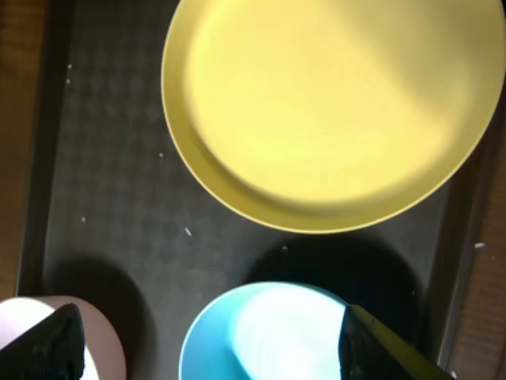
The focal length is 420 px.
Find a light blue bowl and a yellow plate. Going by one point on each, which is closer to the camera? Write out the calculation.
Light blue bowl: pixel (260, 358), depth ~ 26.7 cm
Yellow plate: pixel (335, 52), depth ~ 24.3 cm
Compare the depths: 24.3 < 26.7
Answer: yellow plate
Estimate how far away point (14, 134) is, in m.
0.350
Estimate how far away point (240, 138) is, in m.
0.267
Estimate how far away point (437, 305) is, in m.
0.229
